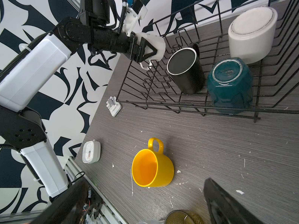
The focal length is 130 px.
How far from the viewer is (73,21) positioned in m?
0.301

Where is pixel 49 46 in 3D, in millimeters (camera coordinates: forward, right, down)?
(282, -230, -141)

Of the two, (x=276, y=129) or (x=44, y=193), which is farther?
(x=44, y=193)

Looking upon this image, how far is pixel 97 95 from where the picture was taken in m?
0.825

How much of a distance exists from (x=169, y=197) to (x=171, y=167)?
0.246ft

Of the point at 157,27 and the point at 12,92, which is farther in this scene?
the point at 157,27

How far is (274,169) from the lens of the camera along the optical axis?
0.252 meters

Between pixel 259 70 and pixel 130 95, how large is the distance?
467 millimetres

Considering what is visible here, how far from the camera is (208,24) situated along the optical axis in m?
0.491

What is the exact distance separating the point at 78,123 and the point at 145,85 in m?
0.490

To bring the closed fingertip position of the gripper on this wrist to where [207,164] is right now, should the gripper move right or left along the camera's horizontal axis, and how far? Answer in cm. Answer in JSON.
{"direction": "right", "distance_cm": 15.1}

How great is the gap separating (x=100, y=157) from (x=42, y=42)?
0.451m

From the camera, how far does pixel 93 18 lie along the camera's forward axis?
0.329 meters

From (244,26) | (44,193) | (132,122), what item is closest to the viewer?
(244,26)

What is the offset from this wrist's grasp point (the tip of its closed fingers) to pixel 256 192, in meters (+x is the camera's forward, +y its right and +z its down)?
(0.159, 0.216, 0.097)

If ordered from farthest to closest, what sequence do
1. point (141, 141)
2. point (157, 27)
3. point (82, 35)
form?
point (157, 27) → point (141, 141) → point (82, 35)

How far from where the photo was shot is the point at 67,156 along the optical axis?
0.735 meters

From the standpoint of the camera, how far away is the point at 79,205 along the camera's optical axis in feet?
0.237

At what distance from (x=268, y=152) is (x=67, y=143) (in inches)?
34.14

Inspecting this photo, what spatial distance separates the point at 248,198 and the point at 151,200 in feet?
0.781

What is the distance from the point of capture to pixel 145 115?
19.94 inches

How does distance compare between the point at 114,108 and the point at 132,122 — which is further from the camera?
the point at 114,108

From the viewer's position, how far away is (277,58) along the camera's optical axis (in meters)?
0.320

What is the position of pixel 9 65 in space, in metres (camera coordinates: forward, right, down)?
(0.266, -0.306, -0.097)

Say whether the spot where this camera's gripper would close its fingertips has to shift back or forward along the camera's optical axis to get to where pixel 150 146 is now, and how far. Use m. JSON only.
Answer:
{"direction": "forward", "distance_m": 0.246}

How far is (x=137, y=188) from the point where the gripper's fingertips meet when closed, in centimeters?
36.6

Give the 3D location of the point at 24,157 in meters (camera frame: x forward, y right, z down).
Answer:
(0.340, -0.351, 0.119)
